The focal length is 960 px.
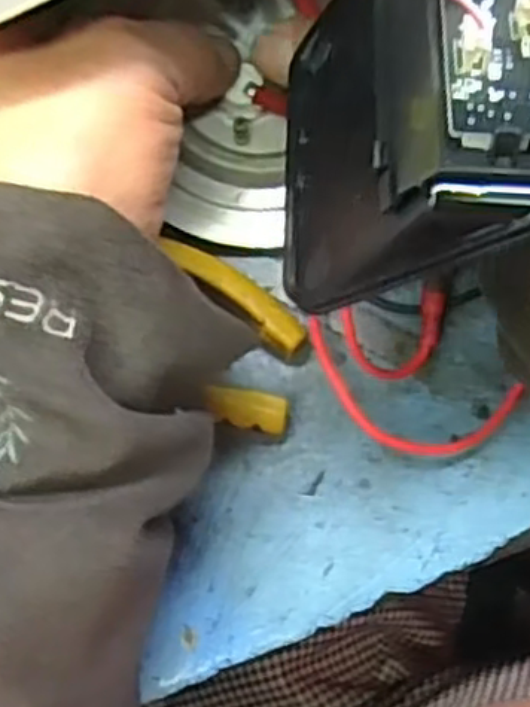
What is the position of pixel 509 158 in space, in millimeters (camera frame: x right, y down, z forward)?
(52, -41, 202)

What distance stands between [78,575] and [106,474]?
26 millimetres

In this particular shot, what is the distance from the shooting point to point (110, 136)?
0.834 feet

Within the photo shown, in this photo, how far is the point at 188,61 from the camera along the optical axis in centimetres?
28.7

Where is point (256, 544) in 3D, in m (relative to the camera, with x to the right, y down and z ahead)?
(-0.002, 0.064, 0.322)

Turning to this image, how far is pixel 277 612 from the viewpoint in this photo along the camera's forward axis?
12.37 inches

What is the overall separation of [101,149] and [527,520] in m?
0.177

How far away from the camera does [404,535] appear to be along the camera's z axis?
317 mm

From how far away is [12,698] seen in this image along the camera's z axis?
0.233 meters

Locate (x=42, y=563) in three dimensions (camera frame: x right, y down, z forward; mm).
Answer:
(-52, 50, 231)

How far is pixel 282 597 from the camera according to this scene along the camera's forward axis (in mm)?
316

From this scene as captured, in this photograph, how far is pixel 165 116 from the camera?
0.270 metres

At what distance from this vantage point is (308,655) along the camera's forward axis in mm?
537

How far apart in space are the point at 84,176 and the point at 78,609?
0.349ft

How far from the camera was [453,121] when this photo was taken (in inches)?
8.01
